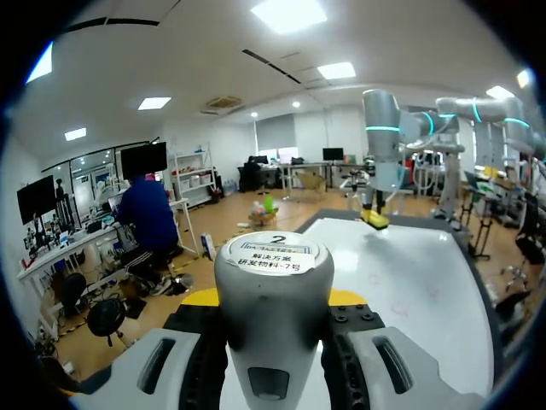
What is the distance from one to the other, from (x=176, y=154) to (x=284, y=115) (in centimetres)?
346.7

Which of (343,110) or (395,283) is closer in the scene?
(395,283)

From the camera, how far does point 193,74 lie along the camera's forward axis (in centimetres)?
201.5

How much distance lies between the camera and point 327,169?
5003 millimetres

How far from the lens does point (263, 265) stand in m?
0.07

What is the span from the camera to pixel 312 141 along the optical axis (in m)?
5.09

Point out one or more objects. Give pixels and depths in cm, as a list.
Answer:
- inspection probe (273,290): 5.9 cm

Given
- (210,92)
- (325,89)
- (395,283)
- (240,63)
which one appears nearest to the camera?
(395,283)

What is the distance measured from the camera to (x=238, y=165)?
225.75 inches

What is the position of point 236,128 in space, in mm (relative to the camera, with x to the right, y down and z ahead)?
(-1351, -2744, 5431)

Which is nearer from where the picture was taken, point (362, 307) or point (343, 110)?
point (362, 307)

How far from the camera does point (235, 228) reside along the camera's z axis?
114.56 inches

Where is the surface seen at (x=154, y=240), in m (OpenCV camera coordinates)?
(-0.997, 0.235, 1.211)

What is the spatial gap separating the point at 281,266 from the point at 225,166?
5.73 meters

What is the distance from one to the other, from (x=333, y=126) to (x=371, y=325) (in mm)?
5452

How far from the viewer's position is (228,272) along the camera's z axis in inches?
2.57

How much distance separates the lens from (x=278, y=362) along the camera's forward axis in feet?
0.21

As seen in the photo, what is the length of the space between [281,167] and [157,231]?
14.313ft
